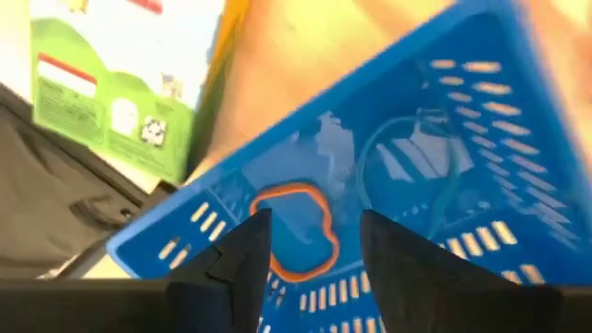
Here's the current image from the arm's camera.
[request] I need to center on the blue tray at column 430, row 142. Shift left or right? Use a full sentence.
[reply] Relative to the gripper, the blue tray is on the right.
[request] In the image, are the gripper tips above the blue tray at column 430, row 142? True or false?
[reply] False.
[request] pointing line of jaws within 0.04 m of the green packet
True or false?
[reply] false
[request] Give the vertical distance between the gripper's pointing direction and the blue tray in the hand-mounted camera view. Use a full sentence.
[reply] The up/down offset of the blue tray from the tool axis, in the gripper's own frame, is 0.019 m up.
